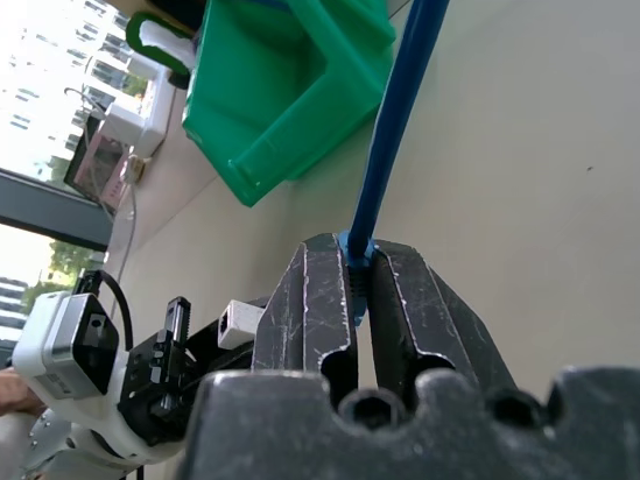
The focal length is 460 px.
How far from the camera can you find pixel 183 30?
1.605 ft

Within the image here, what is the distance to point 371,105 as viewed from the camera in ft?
0.772

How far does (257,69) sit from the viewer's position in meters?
0.341

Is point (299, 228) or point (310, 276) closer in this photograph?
point (310, 276)

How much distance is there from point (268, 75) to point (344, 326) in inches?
12.36

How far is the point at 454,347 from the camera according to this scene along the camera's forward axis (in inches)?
2.52

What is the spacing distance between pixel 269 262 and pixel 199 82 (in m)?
0.130

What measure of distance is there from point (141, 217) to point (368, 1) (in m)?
0.478

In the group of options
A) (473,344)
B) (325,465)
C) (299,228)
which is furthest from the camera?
(299,228)

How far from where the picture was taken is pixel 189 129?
0.952 feet

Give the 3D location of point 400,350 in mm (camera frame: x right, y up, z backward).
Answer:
(12, -16, -66)

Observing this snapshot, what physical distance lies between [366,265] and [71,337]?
184 mm

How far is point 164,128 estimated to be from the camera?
68.7 cm

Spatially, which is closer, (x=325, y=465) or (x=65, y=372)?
(x=325, y=465)

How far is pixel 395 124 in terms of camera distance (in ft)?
0.251

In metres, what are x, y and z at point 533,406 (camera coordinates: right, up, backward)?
(0.023, -0.018, -0.050)

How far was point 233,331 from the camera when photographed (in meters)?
0.232
